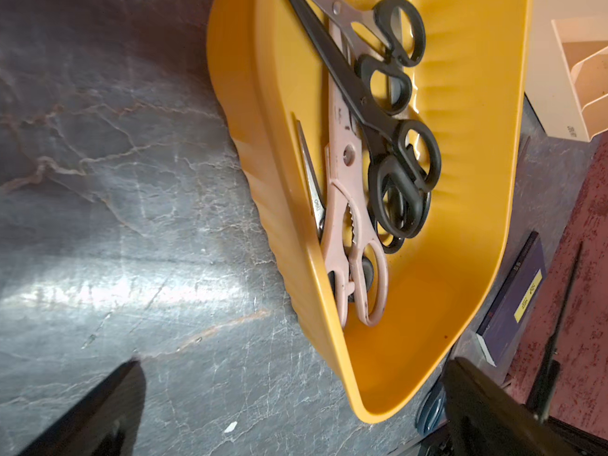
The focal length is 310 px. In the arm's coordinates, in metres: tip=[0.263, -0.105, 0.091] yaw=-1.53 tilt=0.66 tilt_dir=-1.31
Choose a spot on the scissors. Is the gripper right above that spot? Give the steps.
Scissors: at (397, 174)
Going straight down, the gripper lands at: (197, 261)
Gap right in the picture ≈ 0.122 m
Gap up in the picture ≈ 0.028 m
Picture right, in the arm's axes = (cos(yaw), sin(yaw)) = (cos(-1.53), sin(-1.53)) = (0.041, -0.999)
Picture up, in the arm's axes = (-sin(yaw), cos(yaw)) = (0.999, 0.041)
Move = gap right × picture right + gap up × picture up = 0.122 × (0.041, -0.999) + 0.028 × (0.999, 0.041) = (0.033, -0.121) m
Target = tip + move = (0.263, -0.105) + (0.033, -0.121) = (0.296, -0.226) m
Distance to move = √(0.033² + (-0.121)²) = 0.125 m
Lined up (within 0.02 m)? 0.125 ≥ 0.02, so no
